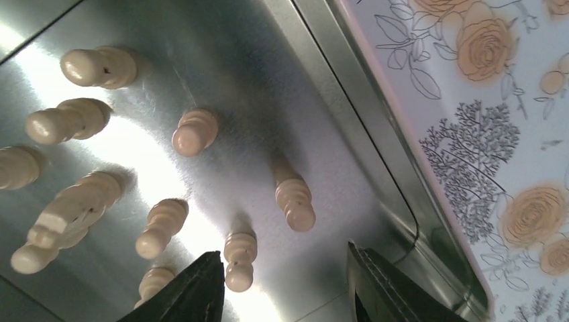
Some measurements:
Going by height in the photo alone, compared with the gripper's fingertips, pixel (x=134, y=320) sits lower.
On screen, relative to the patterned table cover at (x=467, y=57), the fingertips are lower.
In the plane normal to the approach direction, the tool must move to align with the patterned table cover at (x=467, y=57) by 8.0 cm to the right and 5.9 cm up.
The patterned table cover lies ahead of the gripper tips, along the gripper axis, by 7.1 cm.
